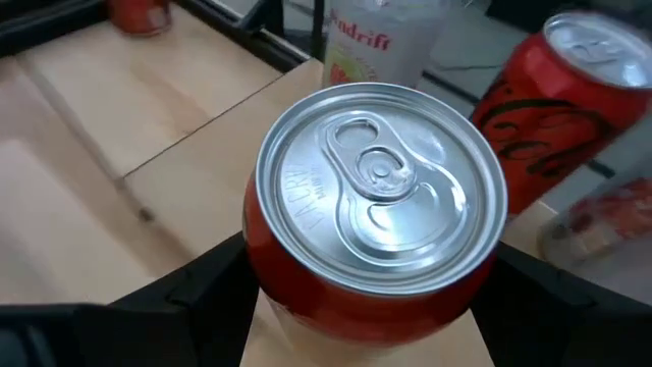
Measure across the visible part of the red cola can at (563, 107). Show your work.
Actual span ≈ 6.0 cm
Endpoints: (516, 49), (598, 151)
Span in pixels = √((598 - 516)² + (151 - 49)²) = 131 px
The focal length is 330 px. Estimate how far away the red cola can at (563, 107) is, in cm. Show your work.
Depth = focal length · actual span / span in pixels = 330 · 6.0 / 131 = 15.1 cm
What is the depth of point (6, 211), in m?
0.238
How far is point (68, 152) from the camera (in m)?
0.271
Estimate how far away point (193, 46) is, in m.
0.363
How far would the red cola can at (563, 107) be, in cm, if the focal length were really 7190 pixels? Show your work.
Depth = focal length · actual span / span in pixels = 7190 · 6.0 / 131 = 329.3 cm
